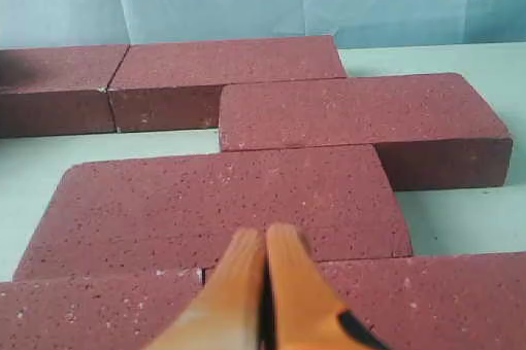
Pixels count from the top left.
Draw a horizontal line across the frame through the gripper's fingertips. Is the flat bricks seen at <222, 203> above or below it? above
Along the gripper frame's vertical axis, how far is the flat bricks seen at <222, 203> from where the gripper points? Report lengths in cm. down: 10
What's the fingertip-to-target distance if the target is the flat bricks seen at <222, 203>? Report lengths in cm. 23
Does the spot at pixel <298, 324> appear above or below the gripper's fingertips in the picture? below
